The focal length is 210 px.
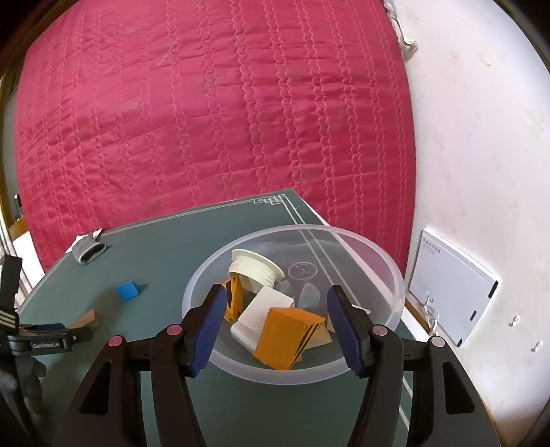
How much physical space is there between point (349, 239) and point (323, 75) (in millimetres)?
519

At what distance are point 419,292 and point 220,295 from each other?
96.2 cm

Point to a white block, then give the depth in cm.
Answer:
(260, 312), 16.3 cm

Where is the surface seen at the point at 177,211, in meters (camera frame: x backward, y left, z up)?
(-0.575, 0.290, 0.063)

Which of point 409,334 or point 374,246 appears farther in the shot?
point 374,246

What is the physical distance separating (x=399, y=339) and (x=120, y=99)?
755mm

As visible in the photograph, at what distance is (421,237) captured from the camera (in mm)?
728

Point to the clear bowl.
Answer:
(384, 261)

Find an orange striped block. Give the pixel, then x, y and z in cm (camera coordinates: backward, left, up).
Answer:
(287, 331), at (-12.9, -0.8, -6.5)

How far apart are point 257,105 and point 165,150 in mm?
285

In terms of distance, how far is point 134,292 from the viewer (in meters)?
0.25

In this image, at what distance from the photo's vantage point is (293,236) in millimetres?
304

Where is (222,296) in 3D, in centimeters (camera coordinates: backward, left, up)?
(-10.7, 2.9, -3.4)

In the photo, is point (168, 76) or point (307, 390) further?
point (168, 76)

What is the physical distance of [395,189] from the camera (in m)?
0.67

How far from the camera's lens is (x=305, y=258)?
0.943 feet

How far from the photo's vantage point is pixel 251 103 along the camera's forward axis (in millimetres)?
497

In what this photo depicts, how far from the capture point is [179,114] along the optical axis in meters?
0.47

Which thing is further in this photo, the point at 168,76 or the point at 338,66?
the point at 338,66

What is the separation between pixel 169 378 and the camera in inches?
1.91

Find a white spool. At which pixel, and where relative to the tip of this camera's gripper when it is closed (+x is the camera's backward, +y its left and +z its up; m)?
(255, 267), offset (-0.079, 0.021, 0.002)
